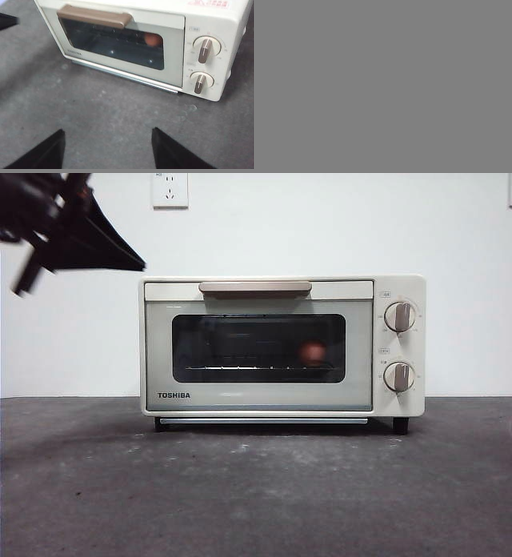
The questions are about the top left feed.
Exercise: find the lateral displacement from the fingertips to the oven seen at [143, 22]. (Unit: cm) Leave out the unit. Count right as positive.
5.4
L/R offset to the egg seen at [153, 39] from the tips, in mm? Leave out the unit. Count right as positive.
77
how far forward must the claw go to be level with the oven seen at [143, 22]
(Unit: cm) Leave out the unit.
24.7
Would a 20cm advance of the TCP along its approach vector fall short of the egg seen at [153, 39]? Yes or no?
yes
